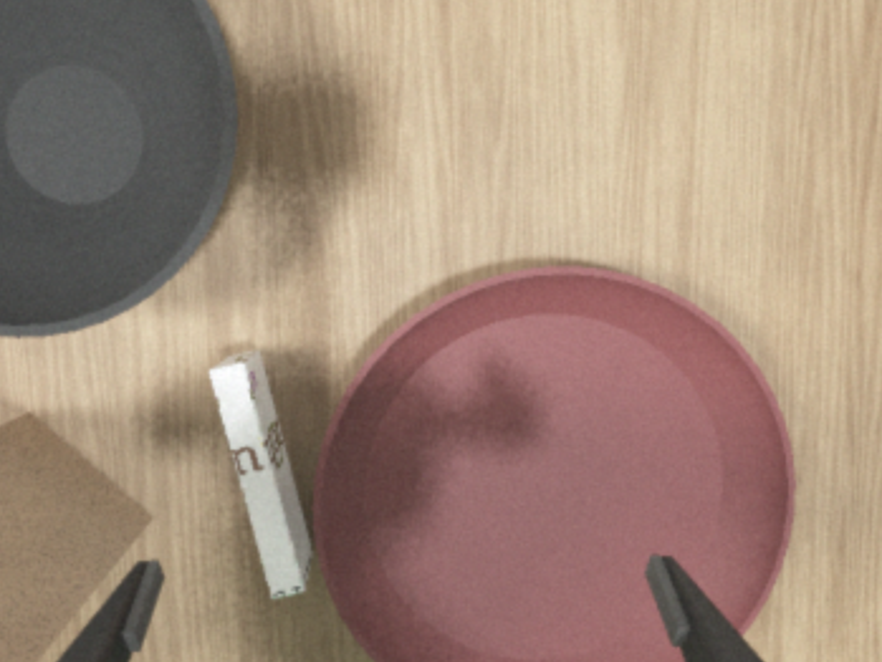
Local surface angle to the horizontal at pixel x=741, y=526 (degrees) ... 39
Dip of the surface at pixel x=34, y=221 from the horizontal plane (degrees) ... 38
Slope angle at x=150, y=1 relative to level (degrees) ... 49
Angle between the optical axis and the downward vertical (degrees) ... 10
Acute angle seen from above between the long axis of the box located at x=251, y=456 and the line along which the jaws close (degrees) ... 77
